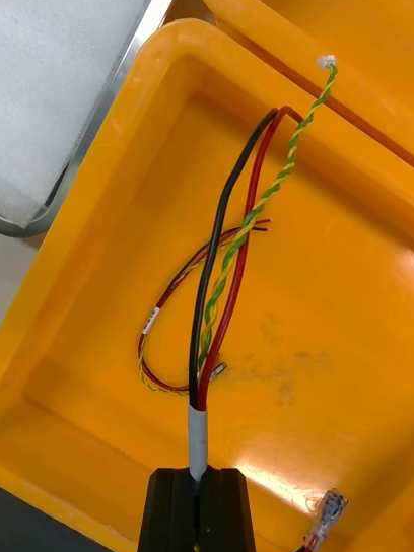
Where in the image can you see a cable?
(209, 265)

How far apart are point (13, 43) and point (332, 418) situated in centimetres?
33.8

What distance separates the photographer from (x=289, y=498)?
0.325m

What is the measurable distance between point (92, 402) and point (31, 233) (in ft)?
0.467

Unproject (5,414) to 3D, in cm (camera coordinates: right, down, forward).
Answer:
(-15.0, 10.3, 29.0)

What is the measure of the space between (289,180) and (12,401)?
0.258m

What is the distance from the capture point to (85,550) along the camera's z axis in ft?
4.275

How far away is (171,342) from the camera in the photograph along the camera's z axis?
0.969ft

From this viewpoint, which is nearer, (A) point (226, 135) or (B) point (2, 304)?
(A) point (226, 135)

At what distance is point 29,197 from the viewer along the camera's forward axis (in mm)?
269

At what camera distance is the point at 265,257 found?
275mm

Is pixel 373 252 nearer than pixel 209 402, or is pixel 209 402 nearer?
pixel 373 252

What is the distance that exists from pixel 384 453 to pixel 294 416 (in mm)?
77

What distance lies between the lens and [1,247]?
0.290 metres

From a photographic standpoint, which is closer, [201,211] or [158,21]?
[158,21]

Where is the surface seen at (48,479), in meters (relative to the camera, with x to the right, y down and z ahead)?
(-0.109, 0.140, 0.268)

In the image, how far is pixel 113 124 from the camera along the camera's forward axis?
198 mm

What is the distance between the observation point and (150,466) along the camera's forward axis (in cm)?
32.6
